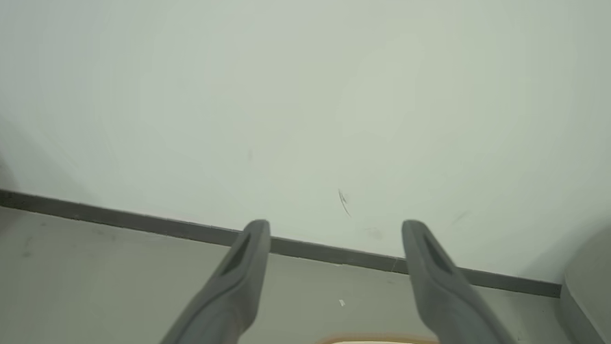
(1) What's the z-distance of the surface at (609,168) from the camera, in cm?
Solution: 57.5
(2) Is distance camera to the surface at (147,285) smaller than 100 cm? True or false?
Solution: true
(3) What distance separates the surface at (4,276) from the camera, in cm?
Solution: 61.4
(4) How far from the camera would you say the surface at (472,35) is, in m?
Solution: 0.496
